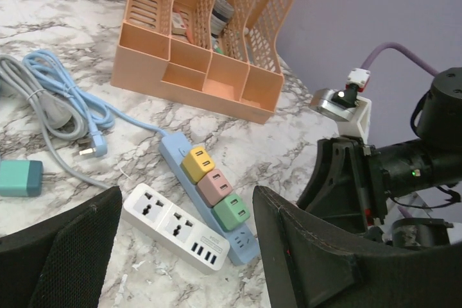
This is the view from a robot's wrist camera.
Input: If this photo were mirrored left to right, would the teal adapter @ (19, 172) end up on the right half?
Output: Yes
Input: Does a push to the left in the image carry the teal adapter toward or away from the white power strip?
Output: Away from
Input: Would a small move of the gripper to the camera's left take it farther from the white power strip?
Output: No
